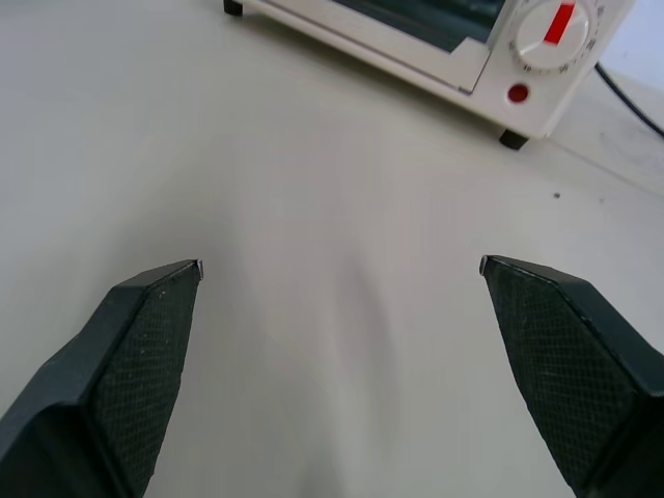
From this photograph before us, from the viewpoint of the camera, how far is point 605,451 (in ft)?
0.201

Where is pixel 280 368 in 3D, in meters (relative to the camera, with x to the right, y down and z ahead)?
(-0.016, 0.041, 0.140)

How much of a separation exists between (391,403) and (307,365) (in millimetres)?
31

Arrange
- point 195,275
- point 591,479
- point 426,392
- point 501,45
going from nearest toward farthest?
point 591,479 < point 195,275 < point 426,392 < point 501,45

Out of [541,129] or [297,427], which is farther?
[541,129]

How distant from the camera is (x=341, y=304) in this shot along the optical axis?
168mm

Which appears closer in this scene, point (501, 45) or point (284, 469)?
point (284, 469)

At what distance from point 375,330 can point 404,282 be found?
31 millimetres

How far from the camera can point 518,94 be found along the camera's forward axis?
0.894 ft

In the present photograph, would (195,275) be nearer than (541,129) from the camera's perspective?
Yes

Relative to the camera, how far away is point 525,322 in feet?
0.272

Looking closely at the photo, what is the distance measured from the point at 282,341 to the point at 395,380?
0.043 meters

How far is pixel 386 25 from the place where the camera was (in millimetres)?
286

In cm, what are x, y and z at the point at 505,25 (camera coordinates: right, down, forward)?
(11.4, -14.3, 25.9)

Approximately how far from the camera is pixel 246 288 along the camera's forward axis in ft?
0.532

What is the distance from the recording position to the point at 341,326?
0.524 ft

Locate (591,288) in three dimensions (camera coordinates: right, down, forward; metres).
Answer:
(0.048, 0.007, 0.073)

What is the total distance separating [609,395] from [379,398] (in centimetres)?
8.8

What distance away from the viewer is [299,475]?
0.377 feet

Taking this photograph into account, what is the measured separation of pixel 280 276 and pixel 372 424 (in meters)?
0.069

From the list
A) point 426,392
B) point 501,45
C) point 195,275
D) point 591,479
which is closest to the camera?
point 591,479

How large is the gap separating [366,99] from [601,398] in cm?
29.3

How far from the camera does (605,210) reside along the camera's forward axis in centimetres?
26.8
